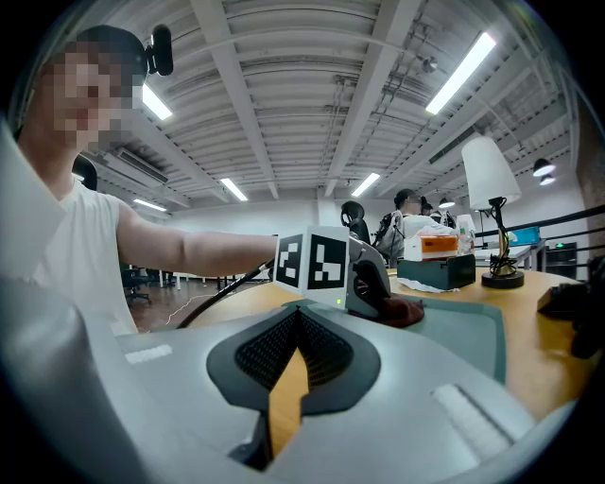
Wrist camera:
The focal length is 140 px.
Could you work out the distance between the cloth at (408, 311) and the point at (192, 147) in cm? Reply in plain English.
Going straight from the cloth at (408, 311) to the point at (192, 147) covers 364 centimetres.
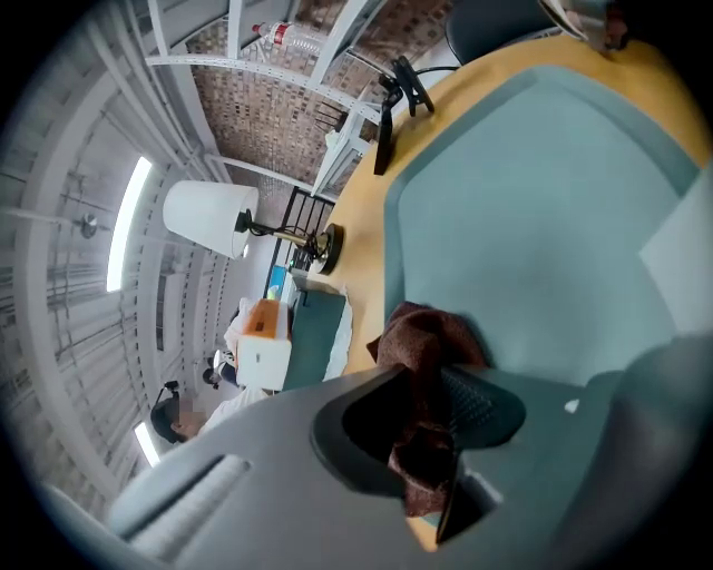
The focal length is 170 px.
Could you work out the distance between the bunched brown cloth at (427, 338) and the point at (272, 316) in cm? Reply in plain English.
Going straight from the bunched brown cloth at (427, 338) to the point at (272, 316) covers 25 centimetres.
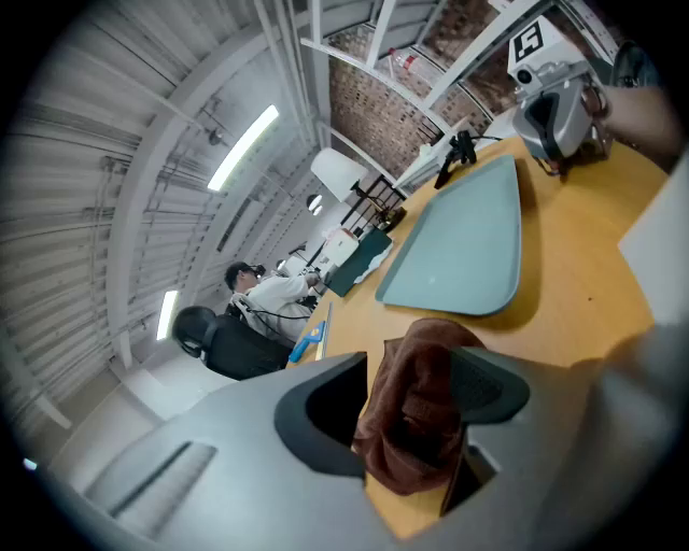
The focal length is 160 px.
Could you work out the distance between the tray at (464, 242) and the point at (236, 147) in cm? Reply in plain English.
Going straight from the tray at (464, 242) to the point at (236, 147) covers 220 centimetres.
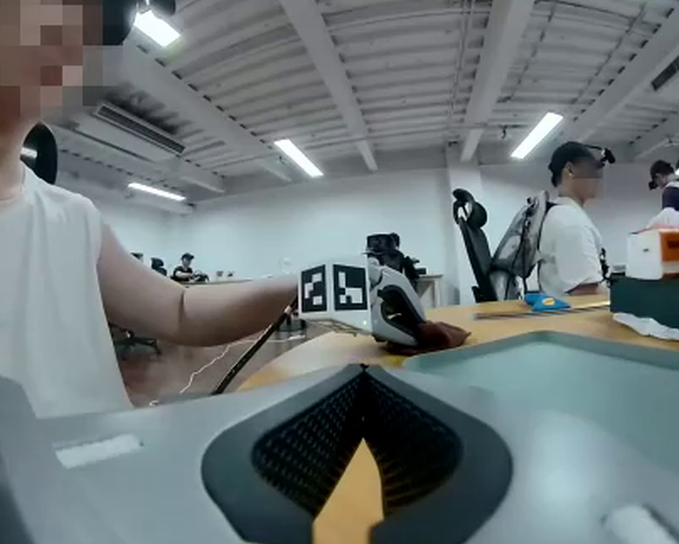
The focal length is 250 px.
Could you work out the distance between the point at (550, 304) and the point at (396, 187) in cm? Reply in plain English.
Going straight from the point at (550, 304) to the point at (396, 187) covers 404 centimetres.
